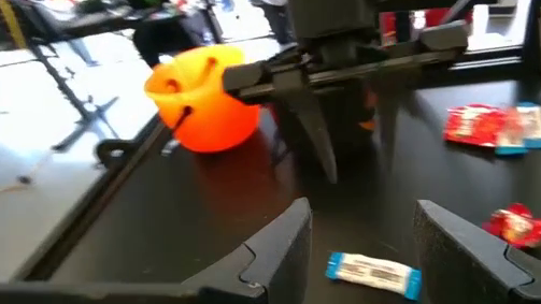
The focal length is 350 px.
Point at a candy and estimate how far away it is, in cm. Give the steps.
Location: (386, 275)
Endpoints: (328, 261), (420, 285)
Span in pixels = √((420 - 328)² + (285 - 261)²) = 95 px
True span ≈ 9.9 cm
Distance from the camera = focal length · true span / span in pixels = 350 · 9.9 / 95 = 36.5 cm
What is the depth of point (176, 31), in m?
2.292
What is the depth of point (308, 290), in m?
0.371
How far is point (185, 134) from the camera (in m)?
0.554
